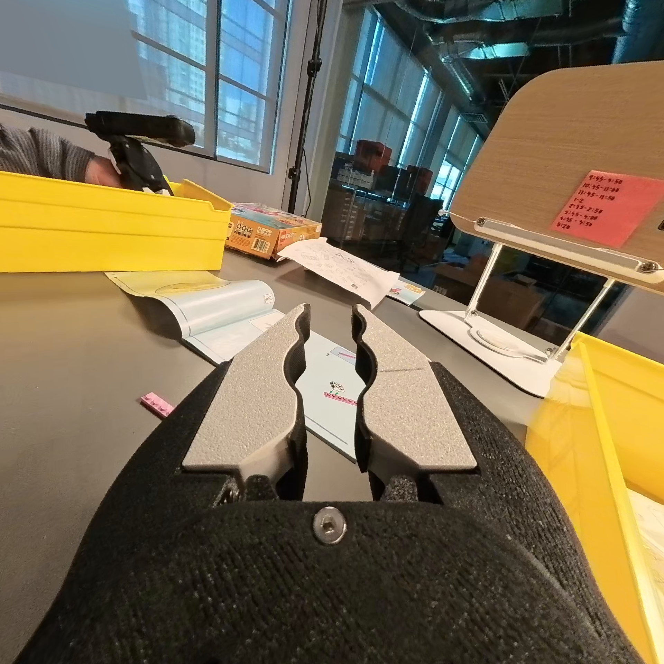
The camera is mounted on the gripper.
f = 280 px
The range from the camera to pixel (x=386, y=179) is 4156 mm.
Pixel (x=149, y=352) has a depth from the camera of 244 mm.
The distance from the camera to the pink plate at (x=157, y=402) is 196 mm.
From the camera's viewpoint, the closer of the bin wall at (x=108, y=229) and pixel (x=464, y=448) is pixel (x=464, y=448).
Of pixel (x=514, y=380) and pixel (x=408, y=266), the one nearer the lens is pixel (x=514, y=380).
